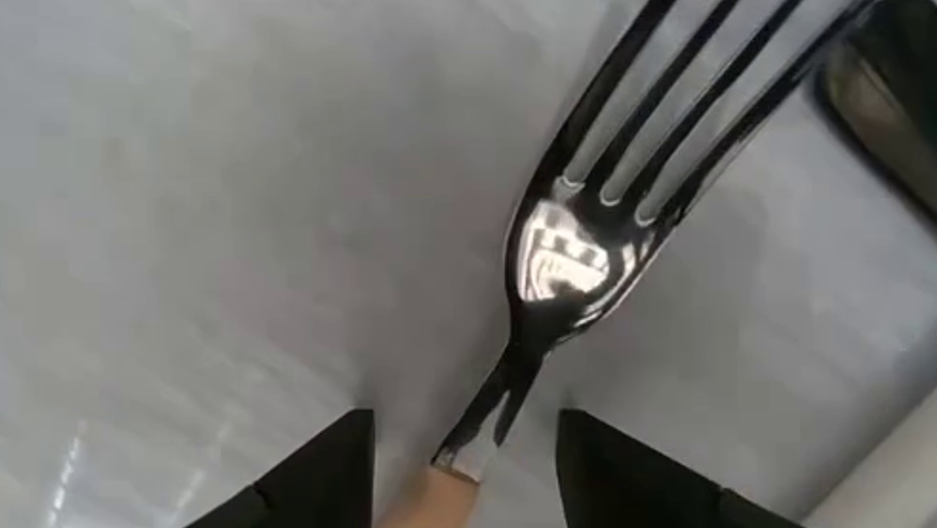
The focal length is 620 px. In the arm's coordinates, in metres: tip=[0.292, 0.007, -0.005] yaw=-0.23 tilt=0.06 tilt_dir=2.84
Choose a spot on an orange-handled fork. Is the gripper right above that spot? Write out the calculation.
Orange-handled fork: pixel (545, 298)
Spot straight below the gripper: (471, 435)
Offset right in the picture ≈ 0.011 m
Offset up in the picture ≈ 0.026 m
Picture right, in the arm's axes = (cos(yaw), sin(yaw)) = (cos(-0.23), sin(-0.23)) = (0.974, -0.228)
Picture up, in the arm's axes = (-sin(yaw), cos(yaw)) = (0.228, 0.974)
Move = offset right · picture right + offset up · picture up = 0.011 · (0.974, -0.228) + 0.026 · (0.228, 0.974) = (0.017, 0.023) m
New position = tip + move = (0.292, 0.007) + (0.017, 0.023) = (0.309, 0.030) m
Length of the move = √(0.017² + 0.023²) = 0.029 m
Lined up (within 0.02 m)? 0.029 ≥ 0.02, so no
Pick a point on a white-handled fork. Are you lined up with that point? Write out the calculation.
White-handled fork: pixel (918, 460)
Spot straight below the gripper: (471, 435)
Offset right in the picture ≈ 0.080 m
Offset up in the picture ≈ -0.004 m
Picture right, in the arm's axes = (cos(yaw), sin(yaw)) = (cos(-0.23), sin(-0.23)) = (0.974, -0.228)
Picture up, in the arm's axes = (-sin(yaw), cos(yaw)) = (0.228, 0.974)
Move = offset right · picture right + offset up · picture up = 0.080 · (0.974, -0.228) + (-0.004) · (0.228, 0.974) = (0.077, -0.022) m
New position = tip + move = (0.292, 0.007) + (0.077, -0.022) = (0.369, -0.015) m
Length of the move = √(0.077² + (-0.022)²) = 0.080 m
Lined up (within 0.02 m)? 0.080 ≥ 0.02, so no
